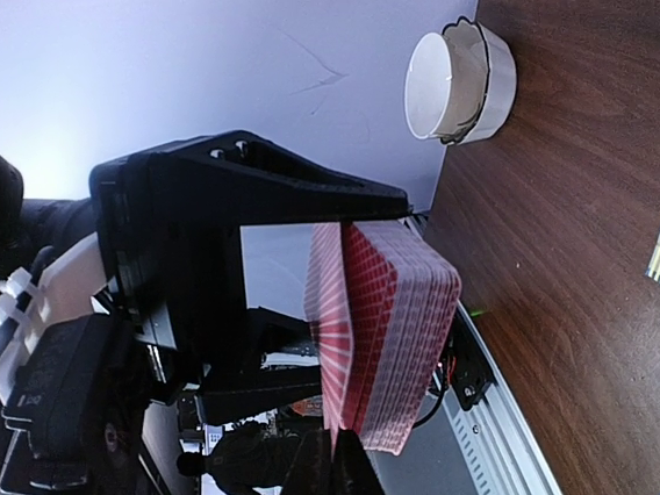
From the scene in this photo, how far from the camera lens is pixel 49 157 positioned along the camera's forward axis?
18.74 inches

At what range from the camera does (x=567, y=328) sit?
0.281 m

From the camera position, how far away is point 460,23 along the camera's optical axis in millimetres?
356

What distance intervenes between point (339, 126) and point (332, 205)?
436 mm

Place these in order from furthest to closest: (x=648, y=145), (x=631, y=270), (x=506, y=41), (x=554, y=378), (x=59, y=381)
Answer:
(x=506, y=41) → (x=554, y=378) → (x=631, y=270) → (x=648, y=145) → (x=59, y=381)

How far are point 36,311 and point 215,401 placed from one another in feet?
0.250

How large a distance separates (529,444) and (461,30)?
42.0cm

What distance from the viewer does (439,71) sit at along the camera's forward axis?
367 millimetres

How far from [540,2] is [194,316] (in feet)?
1.259

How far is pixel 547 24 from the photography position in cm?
28.1

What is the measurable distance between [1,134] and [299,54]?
46.7 cm

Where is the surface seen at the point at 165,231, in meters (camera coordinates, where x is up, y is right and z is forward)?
(0.005, -0.052, 0.118)

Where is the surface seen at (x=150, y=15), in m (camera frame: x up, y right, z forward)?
(0.287, -0.223, 0.396)

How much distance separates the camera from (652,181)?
0.198 m

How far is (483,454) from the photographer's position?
1.230 ft

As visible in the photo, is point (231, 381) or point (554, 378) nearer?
point (231, 381)

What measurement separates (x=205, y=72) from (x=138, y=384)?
1.504 ft

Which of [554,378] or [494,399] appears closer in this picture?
[554,378]

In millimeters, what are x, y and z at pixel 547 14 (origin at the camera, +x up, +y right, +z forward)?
(211, 200, 278)

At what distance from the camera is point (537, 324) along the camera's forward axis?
321mm

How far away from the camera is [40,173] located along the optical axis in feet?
1.594

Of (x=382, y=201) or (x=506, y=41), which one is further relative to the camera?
(x=506, y=41)

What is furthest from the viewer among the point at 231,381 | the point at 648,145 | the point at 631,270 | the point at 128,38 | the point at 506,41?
the point at 128,38
